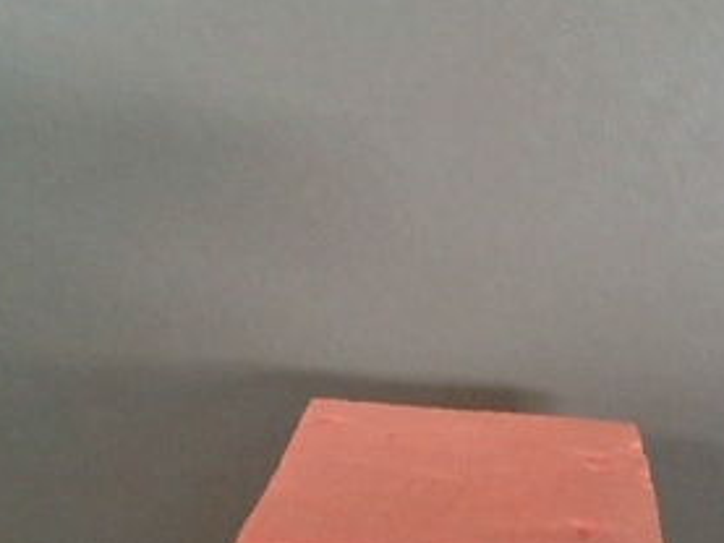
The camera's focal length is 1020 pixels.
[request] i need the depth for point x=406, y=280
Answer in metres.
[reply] About 0.212 metres.
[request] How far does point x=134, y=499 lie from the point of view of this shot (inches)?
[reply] 8.8 inches.
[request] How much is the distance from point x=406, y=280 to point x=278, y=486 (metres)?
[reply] The distance is about 0.073 metres.
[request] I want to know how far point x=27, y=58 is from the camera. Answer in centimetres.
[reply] It's about 21.2 centimetres away.
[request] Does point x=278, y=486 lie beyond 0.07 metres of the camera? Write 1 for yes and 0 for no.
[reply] 1
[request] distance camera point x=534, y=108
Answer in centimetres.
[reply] It's roughly 20.5 centimetres from the lens.
